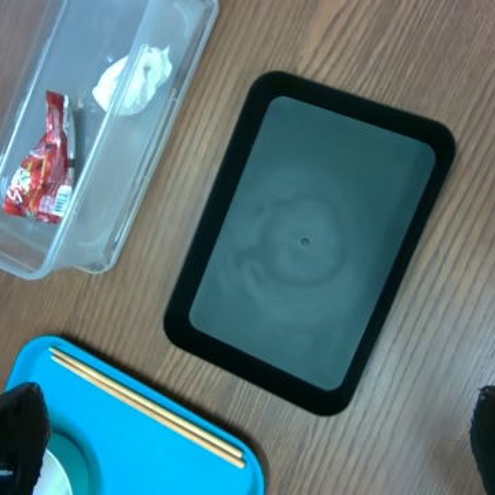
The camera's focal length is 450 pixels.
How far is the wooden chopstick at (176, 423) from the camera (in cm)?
48.7
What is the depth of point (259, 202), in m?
0.440
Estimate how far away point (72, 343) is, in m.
0.488
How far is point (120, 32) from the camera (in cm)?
47.1
